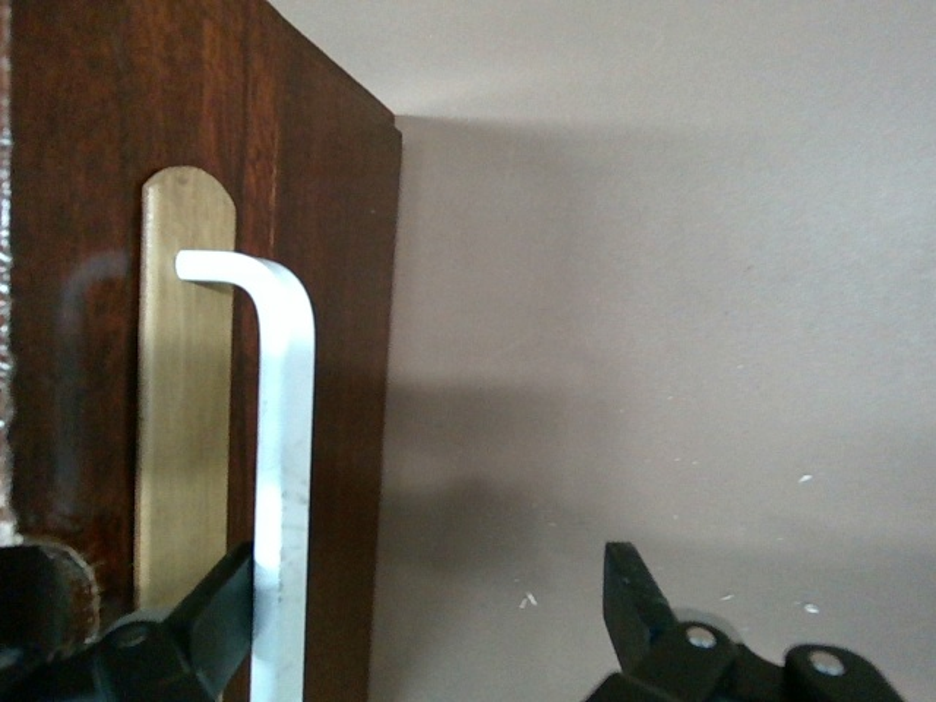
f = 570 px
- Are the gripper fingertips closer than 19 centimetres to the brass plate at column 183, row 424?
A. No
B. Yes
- B.
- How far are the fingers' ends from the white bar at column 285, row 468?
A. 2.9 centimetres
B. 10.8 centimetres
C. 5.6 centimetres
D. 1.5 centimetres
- C.
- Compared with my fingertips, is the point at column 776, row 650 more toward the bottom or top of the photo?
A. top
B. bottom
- B.
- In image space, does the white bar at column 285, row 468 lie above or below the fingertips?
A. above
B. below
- A.
